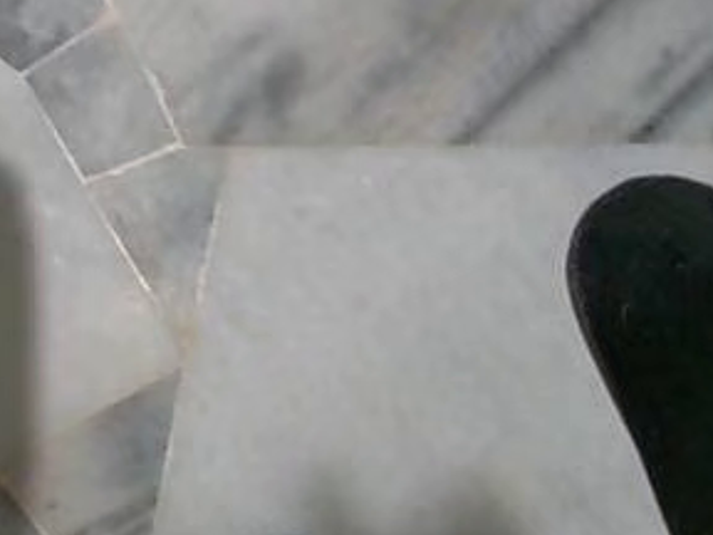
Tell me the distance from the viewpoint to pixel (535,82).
Around 78.1 centimetres.
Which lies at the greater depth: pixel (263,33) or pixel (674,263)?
The farther one is pixel (263,33).
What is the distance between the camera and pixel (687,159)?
Roughly 78.8 centimetres.
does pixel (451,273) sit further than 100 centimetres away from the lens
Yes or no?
No.
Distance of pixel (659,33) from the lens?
Roughly 79.7 centimetres.
